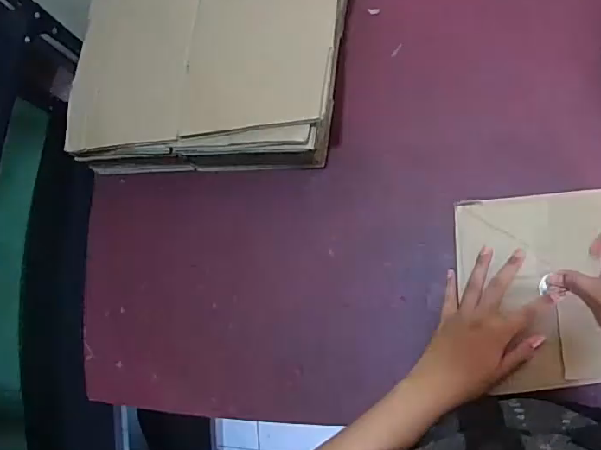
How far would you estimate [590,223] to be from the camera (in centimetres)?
49.0

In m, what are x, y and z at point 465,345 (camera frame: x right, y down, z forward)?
(0.153, 0.117, 0.481)

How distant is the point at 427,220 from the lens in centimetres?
66.5

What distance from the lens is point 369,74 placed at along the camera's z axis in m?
0.727

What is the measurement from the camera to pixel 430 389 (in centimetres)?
46.8

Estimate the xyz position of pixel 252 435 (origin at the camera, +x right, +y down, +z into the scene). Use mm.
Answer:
(-175, 591, 1454)

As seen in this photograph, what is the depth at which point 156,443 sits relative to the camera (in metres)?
1.464

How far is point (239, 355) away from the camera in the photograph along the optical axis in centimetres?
69.7

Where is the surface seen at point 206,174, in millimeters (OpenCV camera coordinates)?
(-141, -69, 769)

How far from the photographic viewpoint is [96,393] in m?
0.740

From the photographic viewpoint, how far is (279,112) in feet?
1.980

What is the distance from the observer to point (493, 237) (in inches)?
20.47
